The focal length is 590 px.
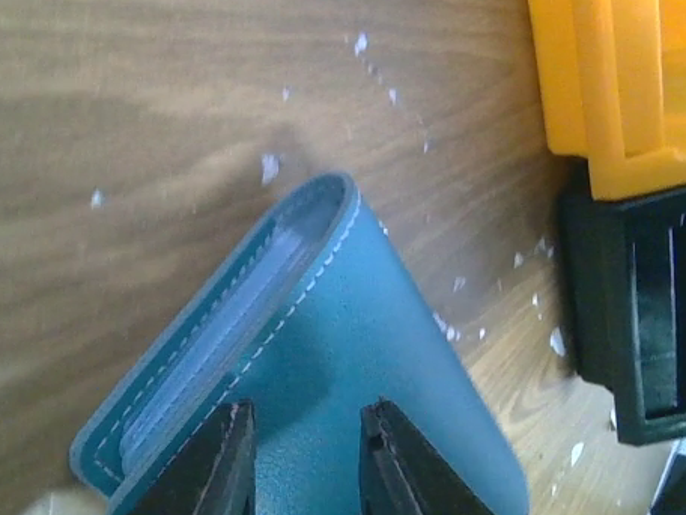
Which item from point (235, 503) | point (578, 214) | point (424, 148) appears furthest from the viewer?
point (578, 214)

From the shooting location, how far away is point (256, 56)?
0.391ft

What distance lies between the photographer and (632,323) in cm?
24.3

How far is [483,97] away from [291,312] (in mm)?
131

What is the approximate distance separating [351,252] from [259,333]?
0.086 ft

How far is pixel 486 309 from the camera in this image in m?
0.21

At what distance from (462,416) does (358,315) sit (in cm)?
4.2

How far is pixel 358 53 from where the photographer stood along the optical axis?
0.15 m

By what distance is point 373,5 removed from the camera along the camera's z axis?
15.0 cm

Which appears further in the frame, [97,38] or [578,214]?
[578,214]

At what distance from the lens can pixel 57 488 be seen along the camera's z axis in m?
0.09

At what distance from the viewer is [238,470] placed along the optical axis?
8.0 cm

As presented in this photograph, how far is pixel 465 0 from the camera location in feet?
0.62

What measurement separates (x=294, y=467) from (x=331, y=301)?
30 millimetres

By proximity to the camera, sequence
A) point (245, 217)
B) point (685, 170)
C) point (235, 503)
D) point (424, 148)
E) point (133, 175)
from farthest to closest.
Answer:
point (685, 170) → point (424, 148) → point (245, 217) → point (133, 175) → point (235, 503)

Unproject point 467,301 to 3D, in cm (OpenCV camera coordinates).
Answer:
(4.1, 1.5, 20.1)

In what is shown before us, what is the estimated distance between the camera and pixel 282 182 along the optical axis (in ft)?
0.42

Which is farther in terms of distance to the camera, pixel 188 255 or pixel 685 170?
pixel 685 170

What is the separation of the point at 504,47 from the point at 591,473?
0.24 metres

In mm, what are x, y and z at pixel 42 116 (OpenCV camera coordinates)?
(-46, -21, 86)

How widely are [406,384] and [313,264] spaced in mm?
35

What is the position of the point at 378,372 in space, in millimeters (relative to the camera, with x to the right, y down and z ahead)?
(7, 22, 118)

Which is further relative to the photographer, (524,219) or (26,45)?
(524,219)
